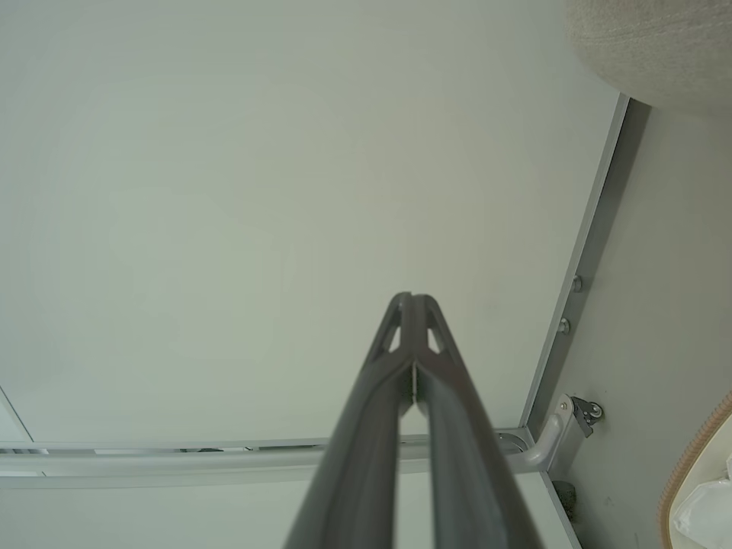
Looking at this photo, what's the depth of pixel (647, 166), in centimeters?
59.9 cm, roughly.
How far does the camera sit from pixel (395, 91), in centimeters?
57.3 cm from the camera.
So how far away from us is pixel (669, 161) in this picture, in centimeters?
Depth: 55.0 cm.
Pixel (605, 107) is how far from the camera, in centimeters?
Maybe 57.3 cm.
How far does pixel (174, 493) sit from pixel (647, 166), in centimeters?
About 110.6 cm.
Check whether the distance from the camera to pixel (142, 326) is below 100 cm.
Yep.
